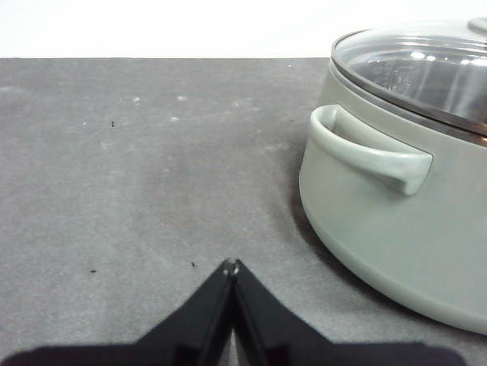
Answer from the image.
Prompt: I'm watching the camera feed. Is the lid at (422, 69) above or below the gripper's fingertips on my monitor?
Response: above

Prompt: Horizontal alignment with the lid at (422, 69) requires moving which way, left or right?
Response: right

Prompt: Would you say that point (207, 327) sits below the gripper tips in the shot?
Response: yes

